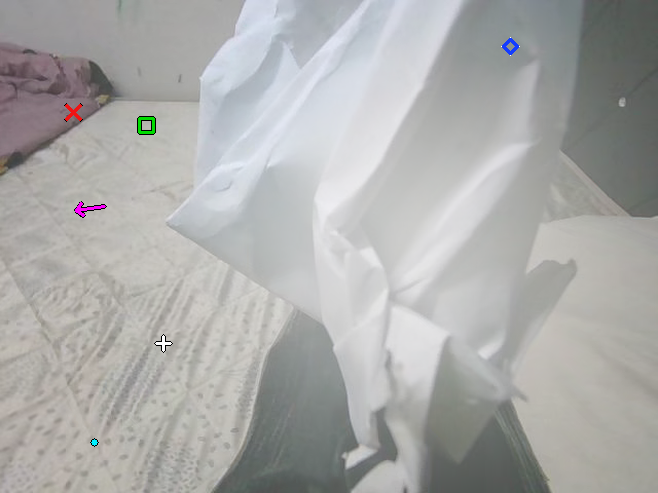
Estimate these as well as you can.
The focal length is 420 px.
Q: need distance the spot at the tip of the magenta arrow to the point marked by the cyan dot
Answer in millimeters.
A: 495
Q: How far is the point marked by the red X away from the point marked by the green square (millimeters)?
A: 196
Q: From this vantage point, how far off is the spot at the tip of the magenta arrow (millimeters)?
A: 777
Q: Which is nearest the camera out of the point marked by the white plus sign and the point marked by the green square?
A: point marked by the white plus sign
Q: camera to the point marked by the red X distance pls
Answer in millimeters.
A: 1099
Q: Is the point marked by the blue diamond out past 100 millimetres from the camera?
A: nope
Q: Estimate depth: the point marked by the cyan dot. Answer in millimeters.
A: 426
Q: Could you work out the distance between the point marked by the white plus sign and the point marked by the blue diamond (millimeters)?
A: 543
